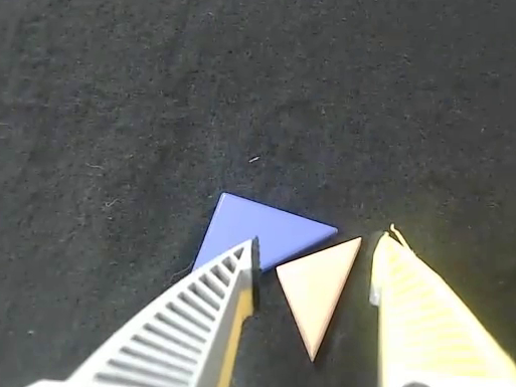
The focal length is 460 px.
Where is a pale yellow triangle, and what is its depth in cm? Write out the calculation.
Pixel: (311, 279)
Opposite edges: (278, 276), (337, 300)
Size in the image = sqrt((337 - 278)^2 + (300 - 276)^2) = 64 px
Actual size ≈ 2.3 cm
Distance = focal length * actual size / size in the image = 460 * 2.3 / 64 = 16.5 cm
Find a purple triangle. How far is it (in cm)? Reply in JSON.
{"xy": [239, 219], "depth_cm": 17.2}
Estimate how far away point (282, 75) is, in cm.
21.6
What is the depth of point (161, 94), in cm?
20.6
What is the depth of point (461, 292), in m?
0.173
